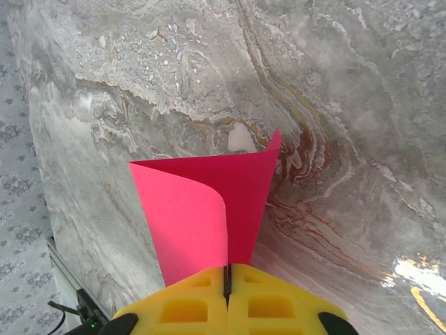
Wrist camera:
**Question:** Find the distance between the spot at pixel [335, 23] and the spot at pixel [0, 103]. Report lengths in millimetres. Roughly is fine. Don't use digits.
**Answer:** six hundred fifty-seven millimetres

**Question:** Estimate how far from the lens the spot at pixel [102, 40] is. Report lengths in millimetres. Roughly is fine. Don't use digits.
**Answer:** two hundred sixty-one millimetres

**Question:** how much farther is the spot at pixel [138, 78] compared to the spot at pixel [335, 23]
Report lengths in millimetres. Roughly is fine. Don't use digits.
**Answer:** one hundred fifteen millimetres

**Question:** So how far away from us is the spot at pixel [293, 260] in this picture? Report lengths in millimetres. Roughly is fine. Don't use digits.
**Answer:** one hundred fifty-six millimetres

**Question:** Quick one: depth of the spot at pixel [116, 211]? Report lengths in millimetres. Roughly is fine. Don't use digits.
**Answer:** three hundred twenty-two millimetres

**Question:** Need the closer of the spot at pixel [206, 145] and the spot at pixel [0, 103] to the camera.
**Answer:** the spot at pixel [206, 145]

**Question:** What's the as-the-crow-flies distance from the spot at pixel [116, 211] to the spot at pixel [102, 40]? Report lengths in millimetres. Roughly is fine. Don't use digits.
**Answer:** one hundred seventy-five millimetres

